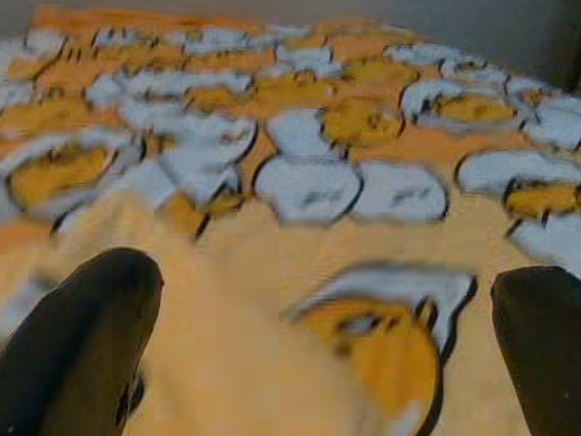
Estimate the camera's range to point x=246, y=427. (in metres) Looking through the camera, point x=246, y=427 is about 0.217 metres away.
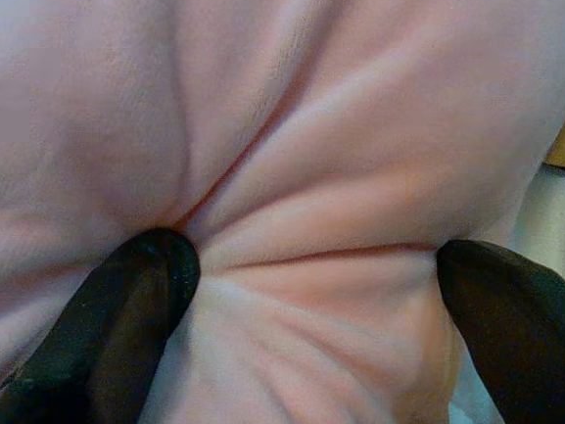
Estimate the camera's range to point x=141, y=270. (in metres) Looking through the camera, point x=141, y=270 is about 0.078 metres away.
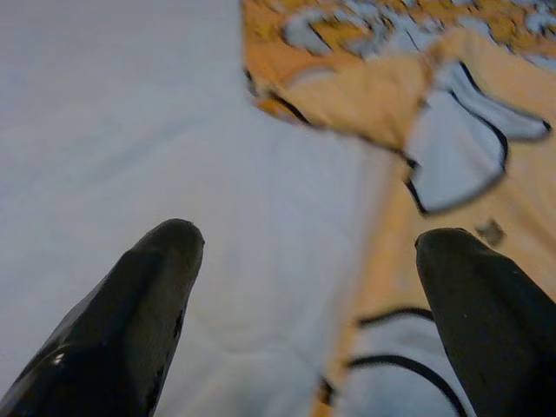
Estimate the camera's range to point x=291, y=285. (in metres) Looking through the camera, point x=291, y=285 is about 0.249 metres away.
